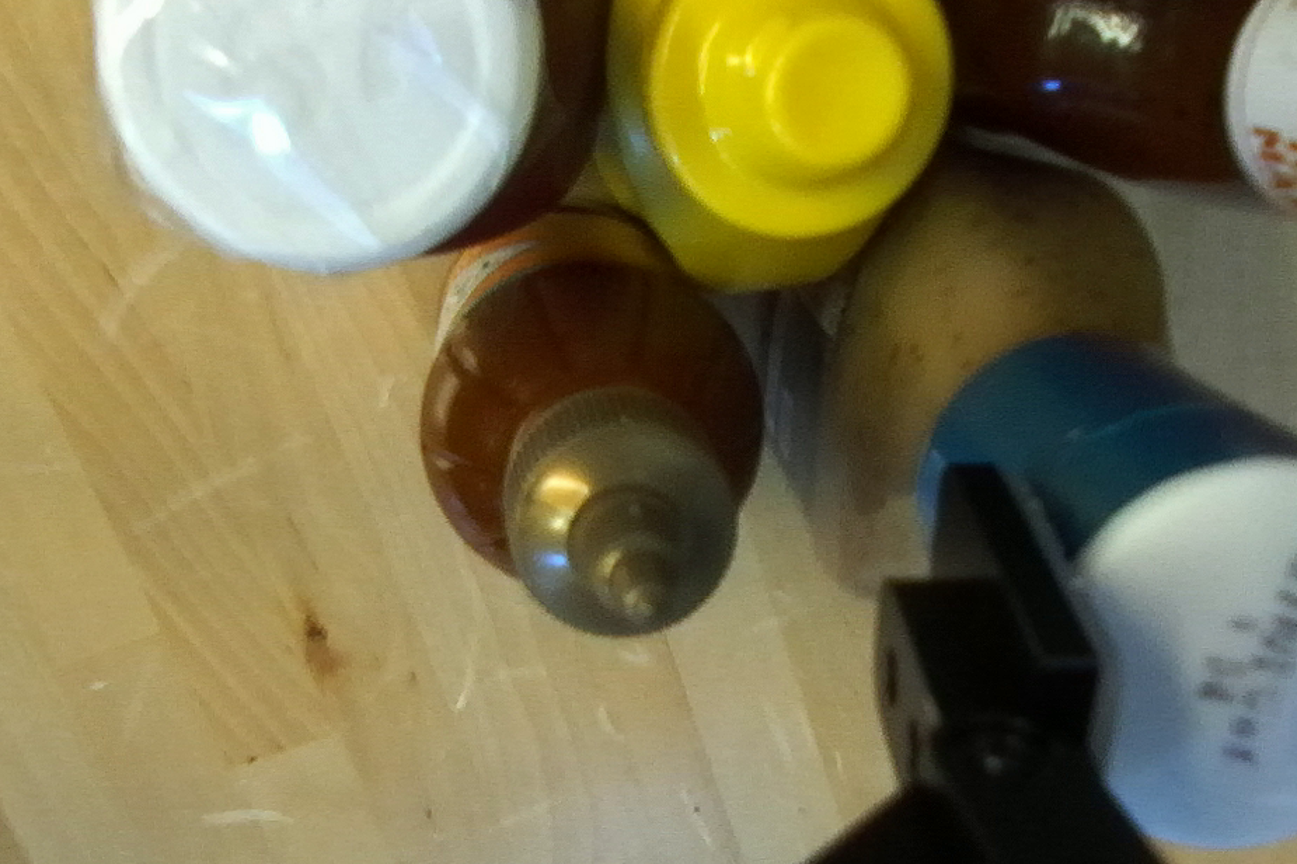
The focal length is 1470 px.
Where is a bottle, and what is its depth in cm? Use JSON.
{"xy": [592, 415], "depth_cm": 19.9}
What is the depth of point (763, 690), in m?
0.38
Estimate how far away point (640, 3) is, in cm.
20.1
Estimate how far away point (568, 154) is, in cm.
20.7
